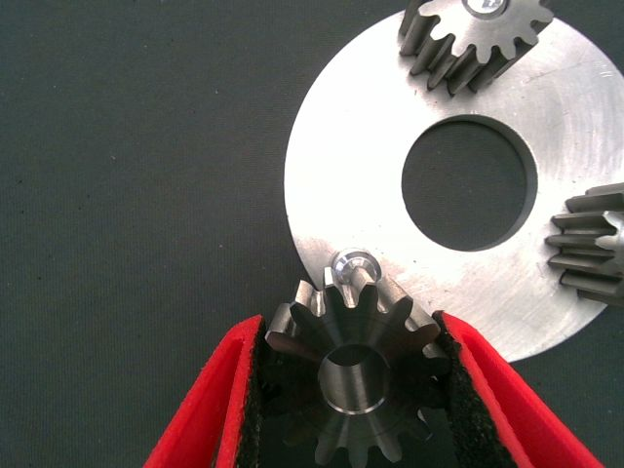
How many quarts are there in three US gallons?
There are 12 quarts in three US gallons.
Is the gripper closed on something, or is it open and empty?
The gripper is closed around a metal gear, with a finger on each side of it.
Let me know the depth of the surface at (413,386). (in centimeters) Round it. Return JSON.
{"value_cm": 8}
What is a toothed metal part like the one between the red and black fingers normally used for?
It is a gear, normally used to pass turning motion and force from one part of a machine to another.
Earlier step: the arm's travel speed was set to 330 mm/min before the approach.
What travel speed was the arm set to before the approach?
It was set to 330 mm/min.
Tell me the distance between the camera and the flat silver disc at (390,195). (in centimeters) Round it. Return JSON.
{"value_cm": 14}
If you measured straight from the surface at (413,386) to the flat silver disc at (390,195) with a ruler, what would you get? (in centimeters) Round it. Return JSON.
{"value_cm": 7}
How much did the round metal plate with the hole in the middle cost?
I can't tell what the plate cost from a photo.
